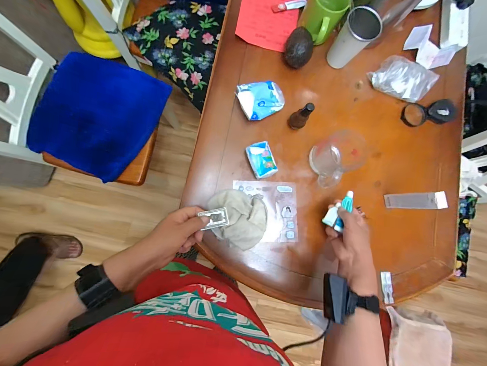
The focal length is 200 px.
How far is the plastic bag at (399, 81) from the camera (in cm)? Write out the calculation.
Opposite edges: (368, 72), (424, 96)
True size ≈ 15.3 cm
Size in pixels = sqrt((424 - 368)^2 + (96 - 72)^2) = 61 px
Distance from the camera = focal length * true size / size in pixels = 200 * 15.3 / 61 = 50.2 cm
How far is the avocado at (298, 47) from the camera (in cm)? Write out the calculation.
Opposite edges: (298, 27), (298, 69)
True size ≈ 10.2 cm
Size in pixels = 69 - 27 = 42 px
Distance from the camera = focal length * true size / size in pixels = 200 * 10.2 / 42 = 48.6 cm
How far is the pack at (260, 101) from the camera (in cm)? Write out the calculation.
Opposite edges: (237, 99), (284, 99)
True size ≈ 11.2 cm
Size in pixels = 284 - 237 = 47 px
Distance from the camera = focal length * true size / size in pixels = 200 * 11.2 / 47 = 47.7 cm
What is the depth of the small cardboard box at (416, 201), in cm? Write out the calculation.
Opposite edges: (384, 203), (446, 200)
True size ≈ 13.7 cm
Size in pixels = sqrt((446 - 384)^2 + (203 - 200)^2) = 62 px
Distance from the camera = focal length * true size / size in pixels = 200 * 13.7 / 62 = 44.2 cm
